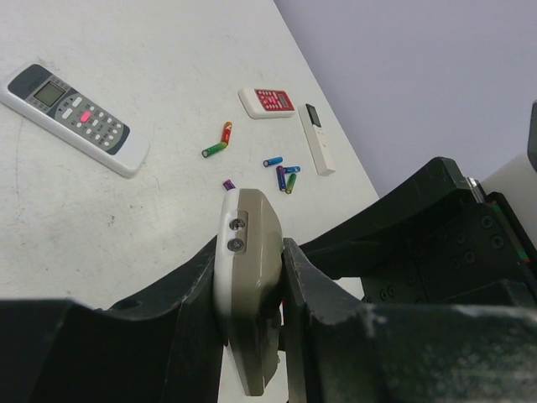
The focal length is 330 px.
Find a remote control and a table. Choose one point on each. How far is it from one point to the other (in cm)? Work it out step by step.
Remote control: pixel (254, 327), depth ≈ 10.2 cm
Table: pixel (126, 227), depth ≈ 32.4 cm
Offset across the image ≈ 13.6 cm
Depth offset = 32.4 − 10.2 = 22.2 cm
Total distance = √(offset across the image² + depth offset²) = √(13.6² + 22.2²) = 26.0 cm
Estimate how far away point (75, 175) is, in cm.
30.8
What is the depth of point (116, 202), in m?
0.326
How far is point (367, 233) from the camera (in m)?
0.171
